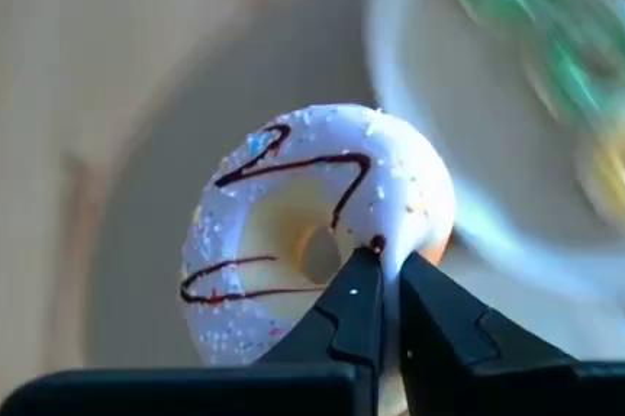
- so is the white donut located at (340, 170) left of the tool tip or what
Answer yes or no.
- Yes.
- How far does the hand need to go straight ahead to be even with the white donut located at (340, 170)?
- 0.4 inches.
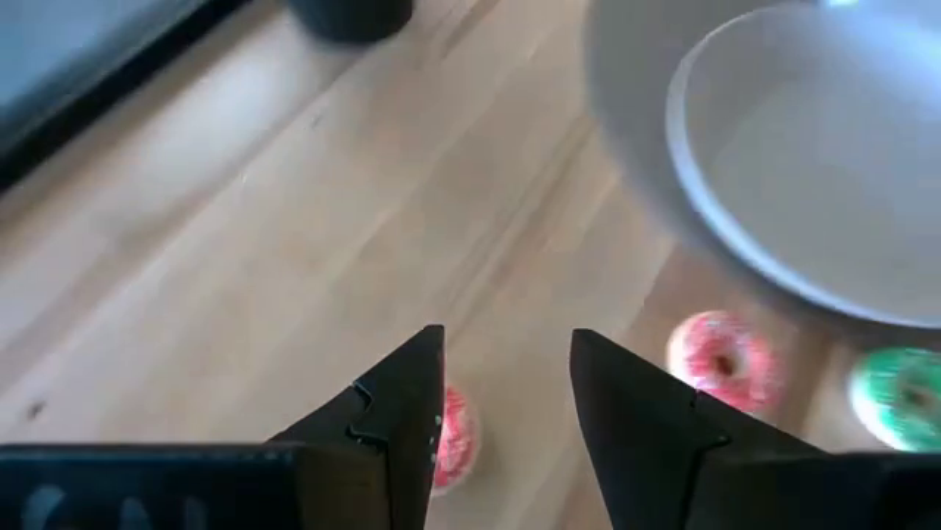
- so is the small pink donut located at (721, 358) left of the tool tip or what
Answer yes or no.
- No.
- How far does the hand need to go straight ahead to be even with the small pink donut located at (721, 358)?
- 3.6 inches.
